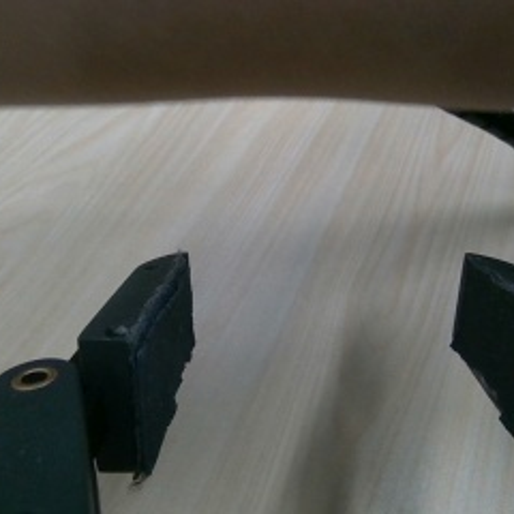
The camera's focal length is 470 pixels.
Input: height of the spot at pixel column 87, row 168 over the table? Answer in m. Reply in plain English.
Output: Measured up from the table, the spot at pixel column 87, row 168 is at 0.000 metres.
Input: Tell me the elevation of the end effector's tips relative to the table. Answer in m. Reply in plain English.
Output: The tool tip's height over the table is 0.066 metres.
